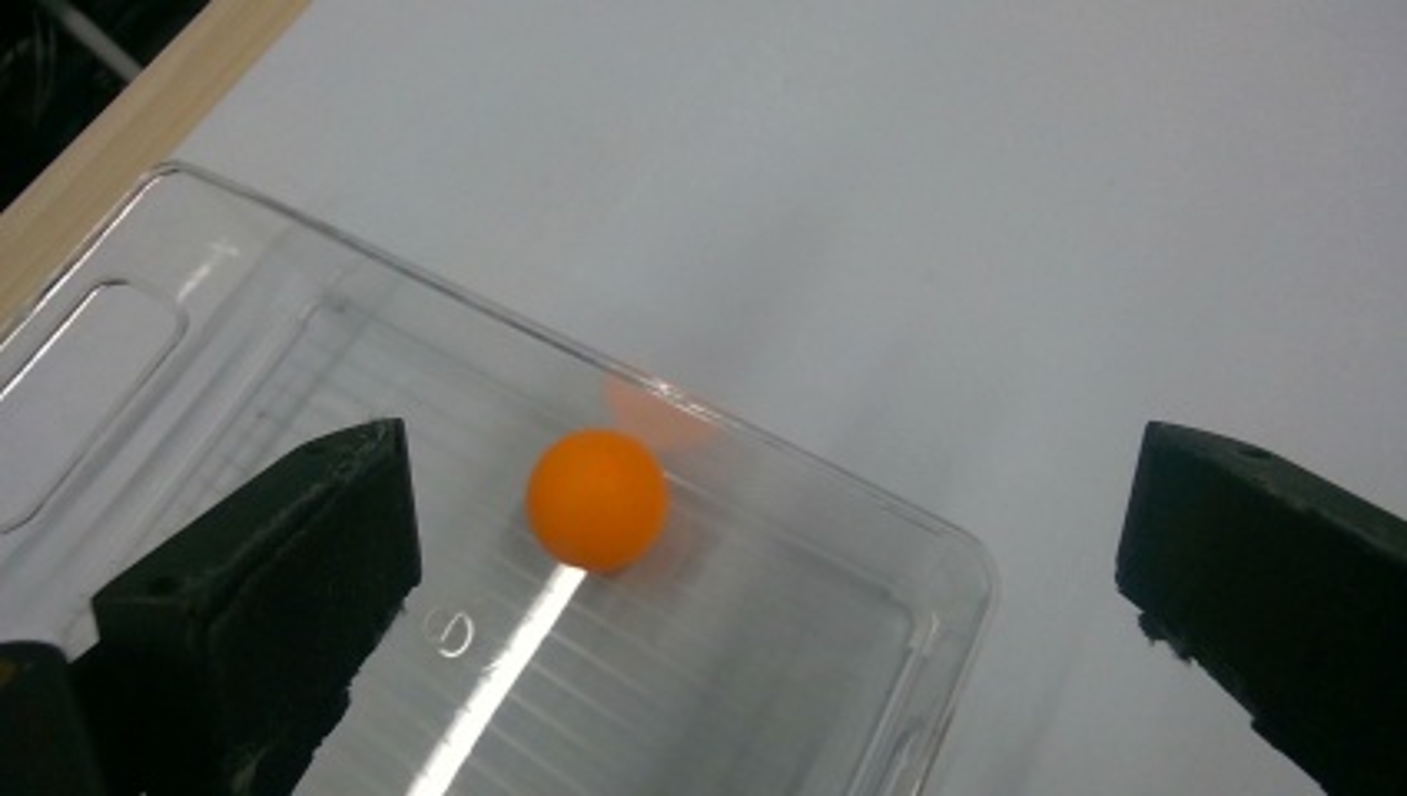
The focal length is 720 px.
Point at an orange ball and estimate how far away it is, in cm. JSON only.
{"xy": [598, 492], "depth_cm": 19.4}
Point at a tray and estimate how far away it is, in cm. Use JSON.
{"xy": [741, 671], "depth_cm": 21.1}
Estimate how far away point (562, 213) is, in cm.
28.4
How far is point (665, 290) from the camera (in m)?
0.264
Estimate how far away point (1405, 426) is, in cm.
20.8
